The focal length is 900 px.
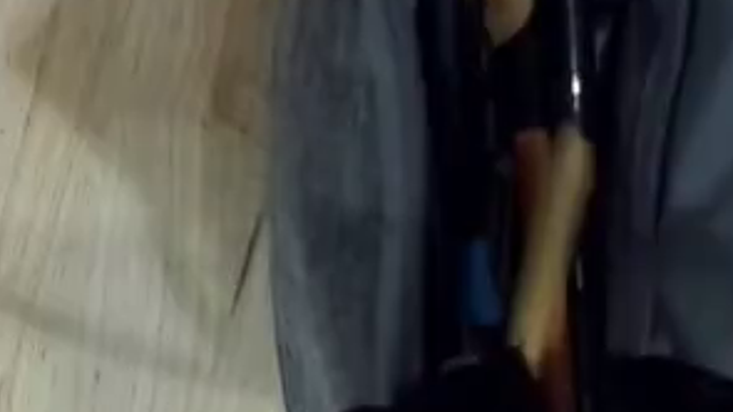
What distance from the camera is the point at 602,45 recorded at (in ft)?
0.758

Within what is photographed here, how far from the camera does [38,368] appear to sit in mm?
262

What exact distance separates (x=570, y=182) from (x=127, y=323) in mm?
132

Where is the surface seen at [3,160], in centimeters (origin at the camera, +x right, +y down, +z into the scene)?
(-9.7, -1.2, 24.5)

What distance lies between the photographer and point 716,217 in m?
0.214

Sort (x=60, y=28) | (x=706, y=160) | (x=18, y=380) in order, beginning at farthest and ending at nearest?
(x=18, y=380) > (x=60, y=28) > (x=706, y=160)

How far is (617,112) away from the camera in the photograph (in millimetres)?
228

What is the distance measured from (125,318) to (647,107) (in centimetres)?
15.4

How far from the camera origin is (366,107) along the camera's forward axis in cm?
20.0

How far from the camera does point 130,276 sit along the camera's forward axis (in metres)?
0.258

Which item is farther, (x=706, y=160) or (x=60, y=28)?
(x=60, y=28)

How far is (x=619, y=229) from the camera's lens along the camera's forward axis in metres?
0.226

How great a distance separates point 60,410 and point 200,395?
0.137 ft

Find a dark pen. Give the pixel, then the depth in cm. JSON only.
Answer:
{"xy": [572, 23], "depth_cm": 22.9}

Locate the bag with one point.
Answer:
(344,219)

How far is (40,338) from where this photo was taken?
0.852ft

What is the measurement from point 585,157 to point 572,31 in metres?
0.031

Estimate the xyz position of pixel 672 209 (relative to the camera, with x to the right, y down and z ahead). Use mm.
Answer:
(74, 1, 220)

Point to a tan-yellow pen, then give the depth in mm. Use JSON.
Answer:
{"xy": [547, 256], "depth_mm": 219}

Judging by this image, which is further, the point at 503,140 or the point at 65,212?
the point at 65,212
